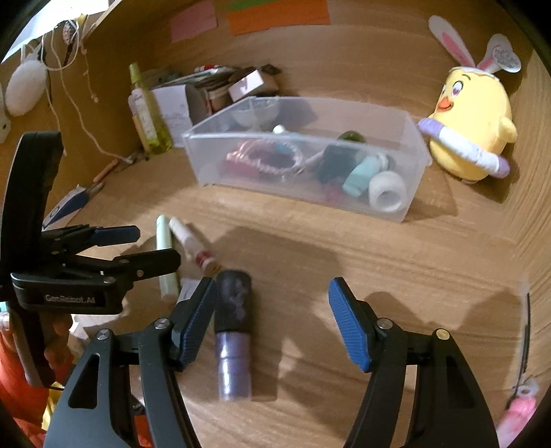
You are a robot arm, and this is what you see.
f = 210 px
<question>Estimate depth: the bin at pixel <293, 136>. Measure in inches.</question>
<answer>6.8 in</answer>
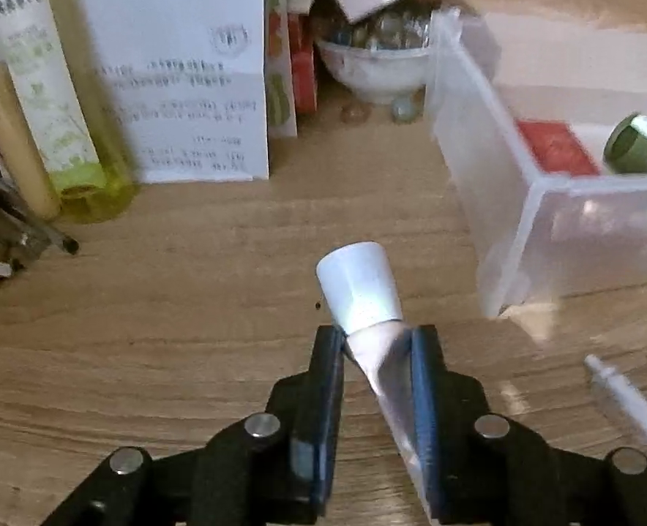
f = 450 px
<question>Estimate depth: the pink tube at pixel <380, 331>. Measure in inches.</question>
<answer>4.8 in</answer>
